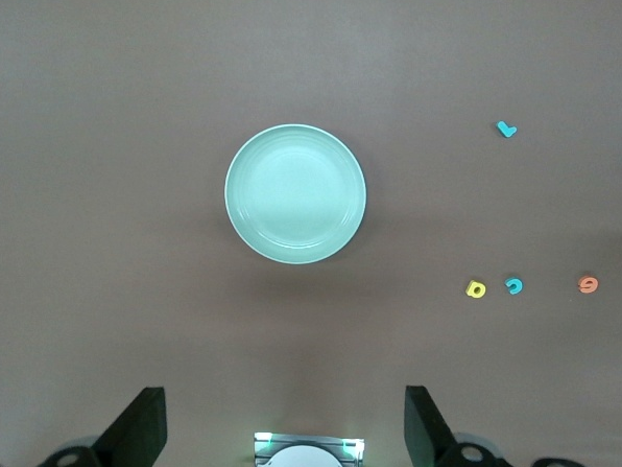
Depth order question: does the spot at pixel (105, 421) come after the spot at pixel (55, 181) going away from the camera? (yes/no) yes
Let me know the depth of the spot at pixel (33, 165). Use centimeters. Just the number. 59.8
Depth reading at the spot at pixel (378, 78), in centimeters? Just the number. 54.7
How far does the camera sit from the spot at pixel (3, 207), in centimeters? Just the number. 61.7
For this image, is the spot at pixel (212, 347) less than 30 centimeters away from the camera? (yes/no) no
